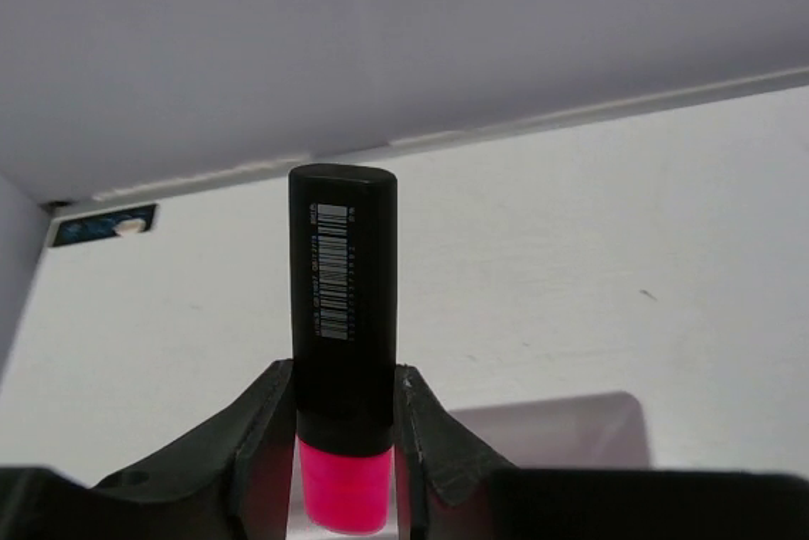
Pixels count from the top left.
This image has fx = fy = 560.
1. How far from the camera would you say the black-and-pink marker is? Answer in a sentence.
The distance between the camera and the black-and-pink marker comes out to 11.6cm.
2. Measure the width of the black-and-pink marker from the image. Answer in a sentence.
The black-and-pink marker has a width of 2.4cm.
